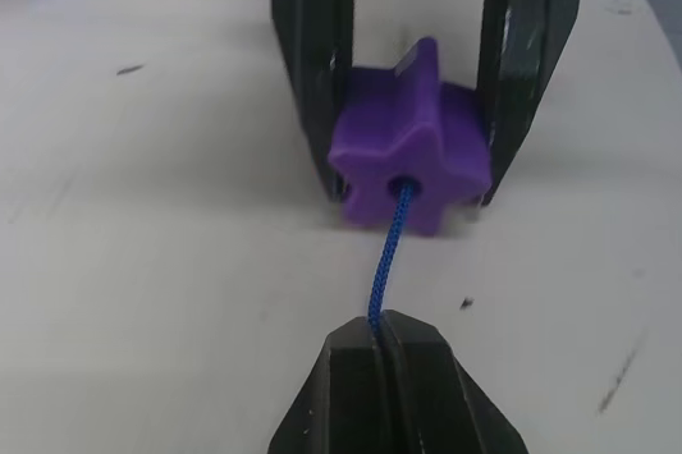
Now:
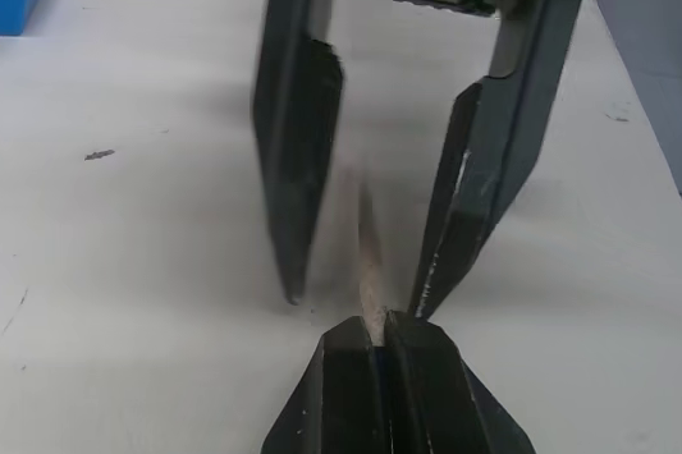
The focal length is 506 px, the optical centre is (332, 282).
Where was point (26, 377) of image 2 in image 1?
[73, 246]
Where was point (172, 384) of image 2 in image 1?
[199, 244]
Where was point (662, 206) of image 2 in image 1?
[665, 85]
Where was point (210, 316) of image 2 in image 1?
[232, 190]
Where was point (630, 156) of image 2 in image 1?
[633, 45]
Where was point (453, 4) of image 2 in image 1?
out of view
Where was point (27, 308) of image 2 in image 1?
[72, 194]
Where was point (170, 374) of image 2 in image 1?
[198, 236]
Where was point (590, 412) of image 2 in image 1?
[588, 255]
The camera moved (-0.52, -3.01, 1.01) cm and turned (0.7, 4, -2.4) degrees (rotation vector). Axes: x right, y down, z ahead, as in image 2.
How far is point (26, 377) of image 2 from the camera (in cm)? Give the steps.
In image 1: (73, 246)
Lens distortion: small
With the camera's turn undone = (73, 246) rotated by (-0.7, -4, 2.4) degrees = (29, 239)
Disparity in y = 239 - 377 = -138 px
Pixels from centre = 239 - 282 = -43 px
Depth = (focal length · move down - pixels from centre · move ahead) / disparity = (506 · (-3.01) - (-43) · 1.01) / (-138) = (-1523.06 - (-43.43)) / (-138) = -1479.63 / (-138) = 10.7 cm
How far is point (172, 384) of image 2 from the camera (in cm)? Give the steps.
In image 1: (199, 244)
Lens distortion: small
With the camera's turn undone = (199, 244) rotated by (-0.7, -4, 2.4) degrees = (162, 243)
Disparity in y = 243 - 384 = -141 px
Pixels from centre = 243 - 282 = -39 px
Depth = (focal length · move down - pixels from centre · move ahead) / disparity = (506 · (-3.01) - (-39) · 1.01) / (-141) = (-1523.06 - (-39.39)) / (-141) = -1483.67 / (-141) = 10.5 cm
